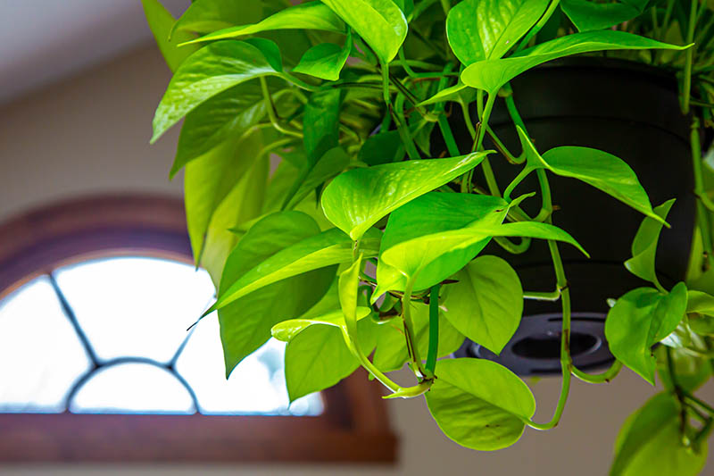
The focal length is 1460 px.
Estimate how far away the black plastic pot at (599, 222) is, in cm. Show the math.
Opposite edges: (601, 56), (551, 374)
Real size ≈ 18.6 cm
Size in pixels = √((601 − 551)² + (374 − 56)²) = 322 px
Depth = focal length × real size ÷ size in pixels = 1460 × 18.6 ÷ 322 = 84.3 cm
